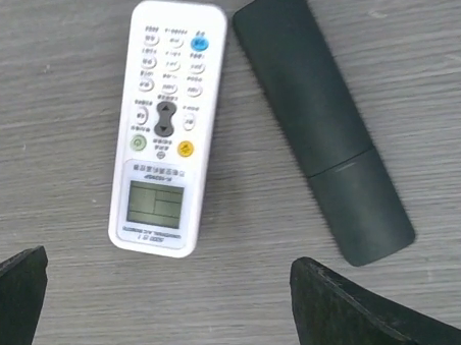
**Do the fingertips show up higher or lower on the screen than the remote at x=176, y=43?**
lower

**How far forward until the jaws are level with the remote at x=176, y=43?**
5.0 in

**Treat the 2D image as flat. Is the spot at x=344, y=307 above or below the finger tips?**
below

